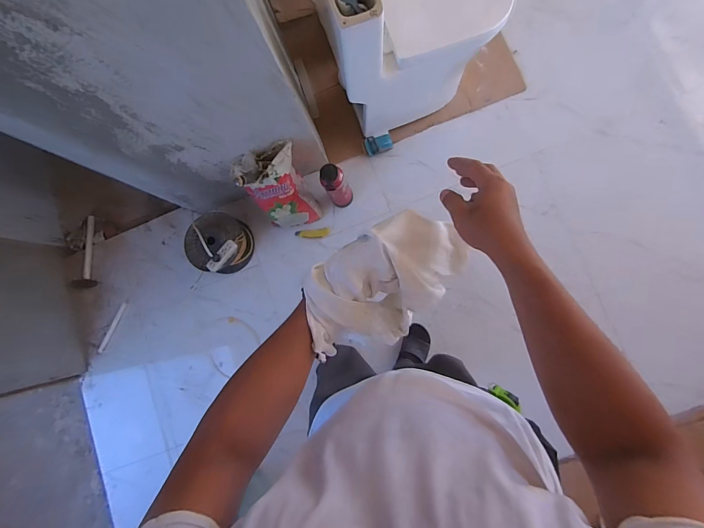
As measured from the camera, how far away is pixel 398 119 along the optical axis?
5.055 ft

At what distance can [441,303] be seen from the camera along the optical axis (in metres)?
1.485

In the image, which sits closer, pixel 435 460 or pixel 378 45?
pixel 435 460

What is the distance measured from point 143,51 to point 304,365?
2.544 ft

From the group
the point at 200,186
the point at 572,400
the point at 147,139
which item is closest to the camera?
the point at 572,400

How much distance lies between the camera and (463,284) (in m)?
1.434

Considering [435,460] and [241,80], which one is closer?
[435,460]

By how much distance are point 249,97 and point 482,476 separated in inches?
41.98

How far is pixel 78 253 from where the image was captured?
1.908m

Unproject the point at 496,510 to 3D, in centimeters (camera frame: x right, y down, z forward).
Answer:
(9.5, 16.3, 23.3)

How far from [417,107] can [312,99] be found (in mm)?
492

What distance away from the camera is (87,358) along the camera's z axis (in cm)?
179.6

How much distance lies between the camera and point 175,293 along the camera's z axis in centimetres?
178.3

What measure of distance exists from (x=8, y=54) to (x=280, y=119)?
66.2 cm

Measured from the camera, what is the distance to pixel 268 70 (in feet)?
3.038

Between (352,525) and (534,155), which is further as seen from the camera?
(534,155)

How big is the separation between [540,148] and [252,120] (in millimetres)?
1182

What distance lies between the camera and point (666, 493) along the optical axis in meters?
0.292

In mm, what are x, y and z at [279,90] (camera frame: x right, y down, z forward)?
(-212, -510, 1038)

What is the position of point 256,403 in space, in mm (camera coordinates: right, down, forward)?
(-122, 177, 448)

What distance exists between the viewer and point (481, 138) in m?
1.529

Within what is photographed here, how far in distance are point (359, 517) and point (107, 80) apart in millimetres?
983

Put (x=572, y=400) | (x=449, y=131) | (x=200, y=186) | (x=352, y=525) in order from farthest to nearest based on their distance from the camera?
1. (x=449, y=131)
2. (x=200, y=186)
3. (x=572, y=400)
4. (x=352, y=525)
